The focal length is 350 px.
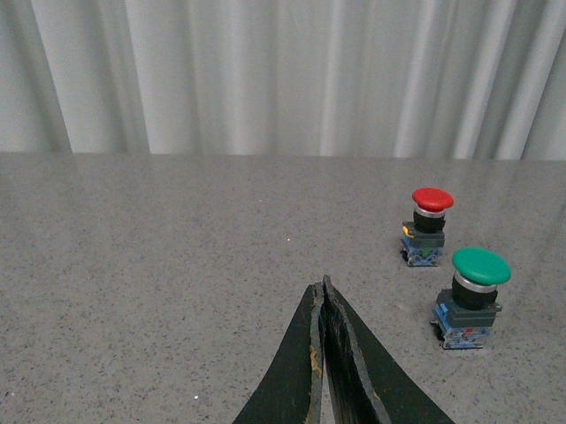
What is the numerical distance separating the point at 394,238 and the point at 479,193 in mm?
211

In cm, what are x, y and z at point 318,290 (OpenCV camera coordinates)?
(0.9, 1.9, 9.2)

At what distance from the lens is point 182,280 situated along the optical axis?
34.4cm

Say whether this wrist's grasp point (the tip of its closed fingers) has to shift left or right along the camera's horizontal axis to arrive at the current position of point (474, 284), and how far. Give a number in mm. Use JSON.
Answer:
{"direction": "right", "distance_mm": 123}

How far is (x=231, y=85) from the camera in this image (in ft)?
1.992

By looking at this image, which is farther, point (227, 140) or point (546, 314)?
point (227, 140)

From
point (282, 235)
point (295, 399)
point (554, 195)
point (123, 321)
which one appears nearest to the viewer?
point (295, 399)

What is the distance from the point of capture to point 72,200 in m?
0.499

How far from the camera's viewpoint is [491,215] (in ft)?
1.527

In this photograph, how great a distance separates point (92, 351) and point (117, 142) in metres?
0.516

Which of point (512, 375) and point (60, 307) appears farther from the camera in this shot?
point (60, 307)

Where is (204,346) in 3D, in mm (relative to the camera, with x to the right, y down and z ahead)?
(-61, 101, 274)

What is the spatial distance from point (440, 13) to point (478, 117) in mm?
187

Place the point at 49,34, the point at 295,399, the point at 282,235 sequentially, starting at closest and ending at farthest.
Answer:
the point at 295,399 < the point at 282,235 < the point at 49,34

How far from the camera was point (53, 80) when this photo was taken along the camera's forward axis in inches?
23.53

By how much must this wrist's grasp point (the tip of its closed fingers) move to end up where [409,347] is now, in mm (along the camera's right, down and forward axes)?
(89, 84, 173)

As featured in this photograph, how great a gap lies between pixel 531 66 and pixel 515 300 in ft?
1.513

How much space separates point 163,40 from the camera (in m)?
0.581

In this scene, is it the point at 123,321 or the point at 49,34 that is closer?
the point at 123,321

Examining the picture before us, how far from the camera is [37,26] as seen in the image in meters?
0.562

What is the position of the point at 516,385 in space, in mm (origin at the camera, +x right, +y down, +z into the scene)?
(165, 119, 246)

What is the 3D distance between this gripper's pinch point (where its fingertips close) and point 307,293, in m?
0.012

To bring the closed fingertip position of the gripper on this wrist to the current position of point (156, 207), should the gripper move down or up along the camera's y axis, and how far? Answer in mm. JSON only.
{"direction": "up", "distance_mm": 32}

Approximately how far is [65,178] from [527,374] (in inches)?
25.35

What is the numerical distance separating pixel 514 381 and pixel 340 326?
24.7 centimetres

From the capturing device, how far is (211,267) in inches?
14.35

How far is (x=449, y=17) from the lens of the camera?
1.842ft
